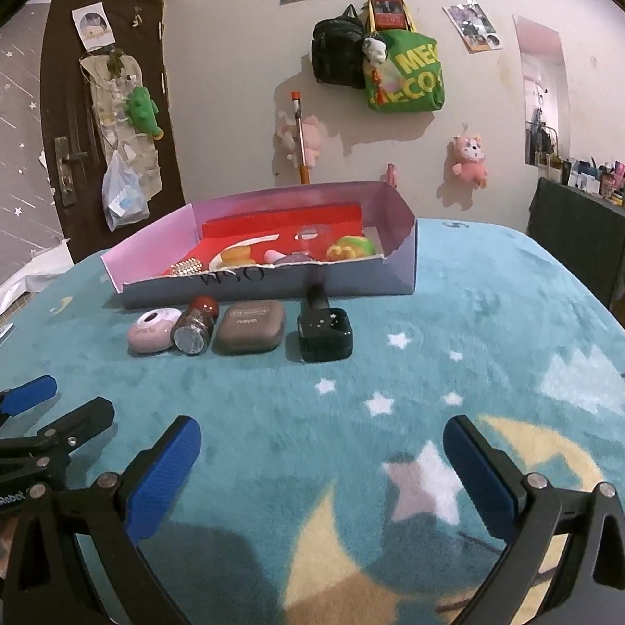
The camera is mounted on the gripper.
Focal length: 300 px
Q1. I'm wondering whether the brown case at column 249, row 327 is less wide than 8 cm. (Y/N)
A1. Y

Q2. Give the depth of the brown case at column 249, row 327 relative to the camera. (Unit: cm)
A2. About 19.9 cm.

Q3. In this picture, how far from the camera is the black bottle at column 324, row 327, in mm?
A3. Roughly 186 mm.

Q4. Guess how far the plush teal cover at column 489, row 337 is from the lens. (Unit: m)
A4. I'd estimate 0.190 m.

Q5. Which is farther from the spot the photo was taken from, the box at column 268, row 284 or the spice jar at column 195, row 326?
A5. Probably the box.

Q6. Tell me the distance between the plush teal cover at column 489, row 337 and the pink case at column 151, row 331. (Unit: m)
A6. Estimated: 0.254 m.

